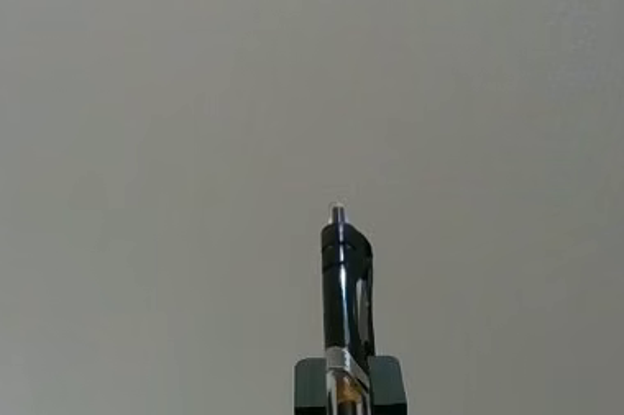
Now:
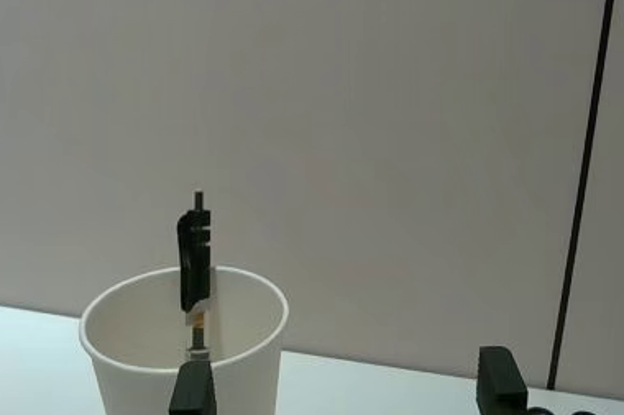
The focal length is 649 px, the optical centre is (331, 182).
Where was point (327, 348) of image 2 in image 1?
out of view
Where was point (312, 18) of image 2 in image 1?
[575, 238]
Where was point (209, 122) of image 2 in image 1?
hidden
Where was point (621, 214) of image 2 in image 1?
out of view
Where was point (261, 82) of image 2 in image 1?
[463, 302]
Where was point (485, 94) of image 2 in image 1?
out of view
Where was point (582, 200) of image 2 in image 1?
out of view
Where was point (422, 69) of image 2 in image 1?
out of view
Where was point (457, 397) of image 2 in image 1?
out of view
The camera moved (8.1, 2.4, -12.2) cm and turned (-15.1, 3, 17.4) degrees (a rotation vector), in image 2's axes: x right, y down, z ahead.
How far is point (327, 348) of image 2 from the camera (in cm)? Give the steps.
Same point in image 1: out of view, so can't triangulate
Depth ≈ 43.9 cm
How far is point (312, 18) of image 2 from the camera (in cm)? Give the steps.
Same point in image 1: (575, 238)
Lens distortion: small
Corrected for the turn = (575, 238) rotated by (15.1, -3, -17.4) degrees = (523, -3)
Disparity in x = 523 - 312 = 211 px
Pixels from centre = 523 - 331 = 192 px
Depth = (focal length · move right - pixels from centre · move ahead) / disparity = (649 · 8.1 - 192 · (-12.2)) / 211 = (5256.9 - (-2342.4)) / 211 = 7599.3 / 211 = 36.0 cm
